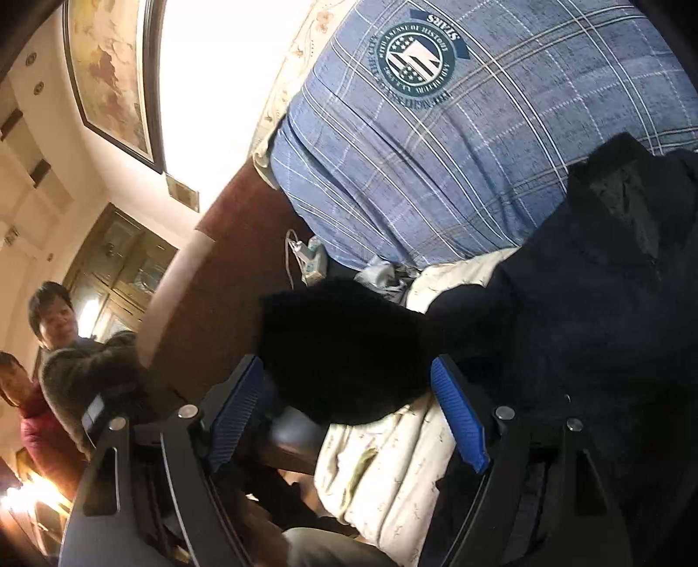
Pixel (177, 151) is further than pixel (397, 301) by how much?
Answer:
55.3 centimetres more distance.
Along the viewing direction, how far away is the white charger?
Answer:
It's about 74.4 centimetres away.
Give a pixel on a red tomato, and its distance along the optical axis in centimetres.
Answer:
I can't spot any red tomato.
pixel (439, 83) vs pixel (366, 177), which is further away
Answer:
The farther one is pixel (366, 177).
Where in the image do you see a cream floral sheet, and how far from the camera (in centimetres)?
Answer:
(384, 462), 34.4 centimetres
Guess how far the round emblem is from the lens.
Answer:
Around 27.2 centimetres.
